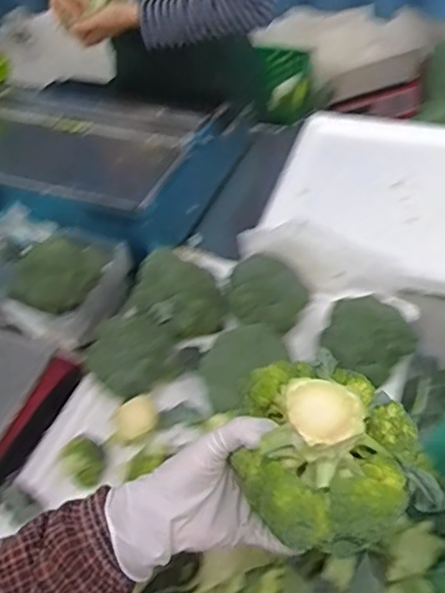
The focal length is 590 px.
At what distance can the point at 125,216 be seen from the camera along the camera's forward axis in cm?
89.2

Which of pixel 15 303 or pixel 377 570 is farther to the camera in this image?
pixel 15 303

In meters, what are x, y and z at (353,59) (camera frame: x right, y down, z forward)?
(0.415, -0.750, 1.809)

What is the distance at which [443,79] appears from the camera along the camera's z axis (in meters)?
1.528

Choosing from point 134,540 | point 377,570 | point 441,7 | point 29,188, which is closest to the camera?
point 134,540

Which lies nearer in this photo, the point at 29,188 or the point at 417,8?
the point at 29,188

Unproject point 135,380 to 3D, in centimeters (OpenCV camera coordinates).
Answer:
(-10.9, 10.6, 75.5)

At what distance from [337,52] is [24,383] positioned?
1.507 metres

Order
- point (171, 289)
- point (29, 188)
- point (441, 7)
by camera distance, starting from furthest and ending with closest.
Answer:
point (441, 7)
point (29, 188)
point (171, 289)

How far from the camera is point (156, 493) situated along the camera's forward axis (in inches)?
16.37

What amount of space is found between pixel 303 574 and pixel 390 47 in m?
1.623

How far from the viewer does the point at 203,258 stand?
0.887 metres

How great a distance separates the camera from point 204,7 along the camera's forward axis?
98.9cm

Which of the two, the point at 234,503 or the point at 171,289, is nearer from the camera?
the point at 234,503

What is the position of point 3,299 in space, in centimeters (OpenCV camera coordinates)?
(-31.5, 0.3, 86.2)

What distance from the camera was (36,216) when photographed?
0.954 meters

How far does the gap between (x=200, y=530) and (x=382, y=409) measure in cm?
15.4

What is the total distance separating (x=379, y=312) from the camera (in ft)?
2.439

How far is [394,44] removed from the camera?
1.760 m

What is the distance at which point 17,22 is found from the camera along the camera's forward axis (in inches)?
75.32

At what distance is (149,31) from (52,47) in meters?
1.179

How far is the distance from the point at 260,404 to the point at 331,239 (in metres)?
0.489

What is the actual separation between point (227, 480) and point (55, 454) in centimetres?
37.8
